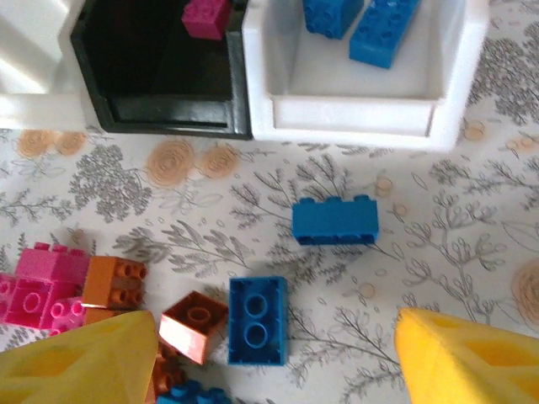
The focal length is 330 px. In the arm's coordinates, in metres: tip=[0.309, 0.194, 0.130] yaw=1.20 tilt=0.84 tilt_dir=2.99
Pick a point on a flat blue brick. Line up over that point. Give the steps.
Flat blue brick: at (257, 319)
Going straight down, the gripper lands at: (320, 328)
Error right in the image ≈ -0.033 m
Error up in the image ≈ 0.005 m
Image right, in the arm's axes = (cos(yaw), sin(yaw)) = (cos(1.20), sin(1.20)) = (0.362, 0.932)
Image up, in the arm's axes = (-sin(yaw), cos(yaw)) = (-0.932, 0.362)
Move = error right × image right + error up × image up = -0.033 × (0.362, 0.932) + 0.005 × (-0.932, 0.362) = (-0.017, -0.029) m
New position = tip + move = (0.309, 0.194) + (-0.017, -0.029) = (0.292, 0.165) m
Length of the move = √((-0.017)² + (-0.029)²) = 0.034 m
Already lined up (within 0.02 m)? 0.034 ≥ 0.02, so no
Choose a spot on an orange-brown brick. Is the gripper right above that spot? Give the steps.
Orange-brown brick: at (195, 324)
Going straight down, the gripper lands at: (320, 328)
Error right in the image ≈ -0.068 m
Error up in the image ≈ 0.003 m
Image right, in the arm's axes = (cos(yaw), sin(yaw)) = (cos(1.20), sin(1.20)) = (0.362, 0.932)
Image up, in the arm's axes = (-sin(yaw), cos(yaw)) = (-0.932, 0.362)
Move = error right × image right + error up × image up = -0.068 × (0.362, 0.932) + 0.003 × (-0.932, 0.362) = (-0.027, -0.062) m
New position = tip + move = (0.309, 0.194) + (-0.027, -0.062) = (0.282, 0.132) m
Length of the move = √((-0.027)² + (-0.062)²) = 0.068 m
Lined up (within 0.02 m)? 0.068 ≥ 0.02, so no
